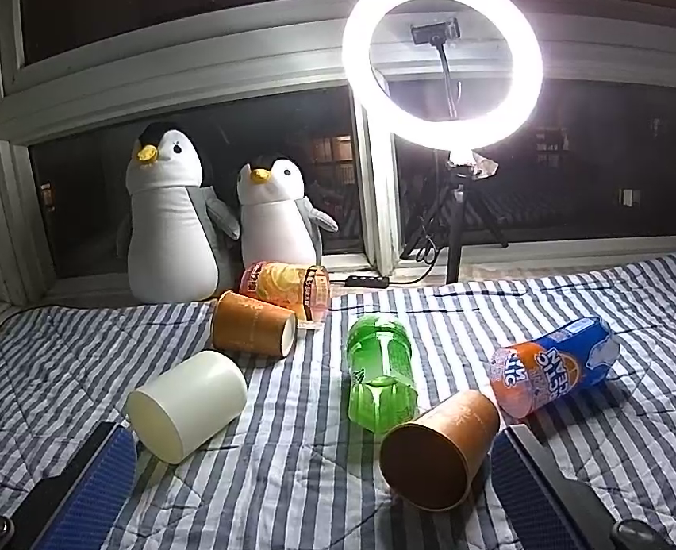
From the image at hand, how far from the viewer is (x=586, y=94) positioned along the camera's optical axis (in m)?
0.72

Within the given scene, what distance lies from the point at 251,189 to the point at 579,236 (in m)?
0.58

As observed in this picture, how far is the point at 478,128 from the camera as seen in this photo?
62.5 centimetres

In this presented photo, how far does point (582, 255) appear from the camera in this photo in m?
0.80

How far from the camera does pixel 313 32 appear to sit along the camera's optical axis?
0.67m

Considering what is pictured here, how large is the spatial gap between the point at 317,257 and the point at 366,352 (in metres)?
0.34

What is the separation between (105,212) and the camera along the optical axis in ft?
2.83

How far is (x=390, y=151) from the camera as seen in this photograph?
0.76 meters

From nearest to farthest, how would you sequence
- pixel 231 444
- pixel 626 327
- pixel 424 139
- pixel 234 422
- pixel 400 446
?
pixel 400 446, pixel 231 444, pixel 234 422, pixel 626 327, pixel 424 139

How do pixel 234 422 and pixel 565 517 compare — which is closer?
pixel 565 517

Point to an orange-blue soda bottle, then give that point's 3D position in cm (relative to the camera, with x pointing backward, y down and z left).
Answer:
[551,367], at (-39.4, 7.9, -18.7)

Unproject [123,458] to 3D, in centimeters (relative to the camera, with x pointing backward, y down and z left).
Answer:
(-9.9, 4.2, 4.9)

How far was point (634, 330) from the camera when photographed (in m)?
0.52

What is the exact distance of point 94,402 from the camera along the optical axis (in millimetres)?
496

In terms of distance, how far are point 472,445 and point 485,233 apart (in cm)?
58.5

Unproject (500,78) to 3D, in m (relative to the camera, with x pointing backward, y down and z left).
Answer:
(-0.663, -0.294, -0.244)

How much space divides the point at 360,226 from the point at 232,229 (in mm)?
223

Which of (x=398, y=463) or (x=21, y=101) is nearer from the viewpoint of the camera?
(x=398, y=463)

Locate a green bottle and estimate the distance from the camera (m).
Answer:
[379,373], 0.407 m
